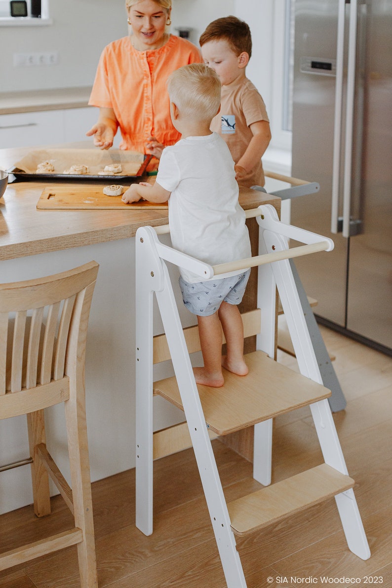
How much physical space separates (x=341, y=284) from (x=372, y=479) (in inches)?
43.9

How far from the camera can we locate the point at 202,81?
1.58m

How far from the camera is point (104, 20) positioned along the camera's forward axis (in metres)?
4.31

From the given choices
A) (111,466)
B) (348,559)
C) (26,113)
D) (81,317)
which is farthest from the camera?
(26,113)

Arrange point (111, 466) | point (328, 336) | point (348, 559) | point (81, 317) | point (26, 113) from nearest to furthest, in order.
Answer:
point (81, 317), point (348, 559), point (111, 466), point (328, 336), point (26, 113)

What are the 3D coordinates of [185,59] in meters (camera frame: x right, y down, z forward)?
(-0.04, -0.82, 2.31)

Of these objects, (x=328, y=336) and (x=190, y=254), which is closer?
(x=190, y=254)

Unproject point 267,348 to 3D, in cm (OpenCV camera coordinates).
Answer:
(22, 17, 204)

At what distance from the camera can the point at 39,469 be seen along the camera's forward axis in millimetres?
1918

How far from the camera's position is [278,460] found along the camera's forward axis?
2.26 meters

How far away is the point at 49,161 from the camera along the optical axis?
224 centimetres

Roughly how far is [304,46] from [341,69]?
0.99ft

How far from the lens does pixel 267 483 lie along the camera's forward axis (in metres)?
2.13

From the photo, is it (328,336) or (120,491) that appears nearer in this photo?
(120,491)

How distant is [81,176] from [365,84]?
1.31 m

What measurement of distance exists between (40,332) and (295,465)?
3.77 ft

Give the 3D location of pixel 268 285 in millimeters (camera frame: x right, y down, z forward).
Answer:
(219, -27, 1978)

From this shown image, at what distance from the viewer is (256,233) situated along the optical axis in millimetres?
2062

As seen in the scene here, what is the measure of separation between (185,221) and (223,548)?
0.82 meters

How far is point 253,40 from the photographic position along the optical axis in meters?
3.92

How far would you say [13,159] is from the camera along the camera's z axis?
2.40 m

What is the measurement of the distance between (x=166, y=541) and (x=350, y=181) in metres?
1.69
